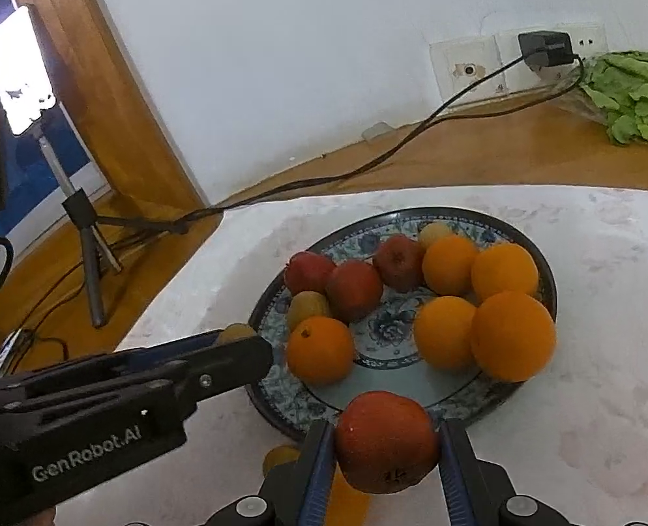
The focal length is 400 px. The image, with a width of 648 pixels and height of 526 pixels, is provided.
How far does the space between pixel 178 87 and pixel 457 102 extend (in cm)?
34.0

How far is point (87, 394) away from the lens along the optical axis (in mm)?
104

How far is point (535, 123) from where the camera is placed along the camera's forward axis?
0.376 metres

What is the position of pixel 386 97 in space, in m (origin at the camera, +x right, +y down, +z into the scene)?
(0.069, -0.207, 0.467)

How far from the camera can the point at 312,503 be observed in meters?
0.079

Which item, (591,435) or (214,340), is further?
(214,340)

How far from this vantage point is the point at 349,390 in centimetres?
19.3

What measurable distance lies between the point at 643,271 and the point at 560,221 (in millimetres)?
71

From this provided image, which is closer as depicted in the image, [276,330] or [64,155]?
[276,330]

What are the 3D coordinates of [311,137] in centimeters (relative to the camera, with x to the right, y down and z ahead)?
(-1.9, -15.7, 49.0)

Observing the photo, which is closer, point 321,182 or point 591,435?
point 591,435

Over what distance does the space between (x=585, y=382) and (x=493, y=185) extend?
199mm

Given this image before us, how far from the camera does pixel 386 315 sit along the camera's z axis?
22.4 centimetres

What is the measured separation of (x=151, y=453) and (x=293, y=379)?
0.125 meters

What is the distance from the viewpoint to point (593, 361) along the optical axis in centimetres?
15.3

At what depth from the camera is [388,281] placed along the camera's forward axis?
0.221 meters

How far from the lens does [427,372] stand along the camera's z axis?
182mm

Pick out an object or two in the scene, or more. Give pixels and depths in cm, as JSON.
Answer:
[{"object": "red fruit", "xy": [387, 441], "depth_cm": 10.0}]
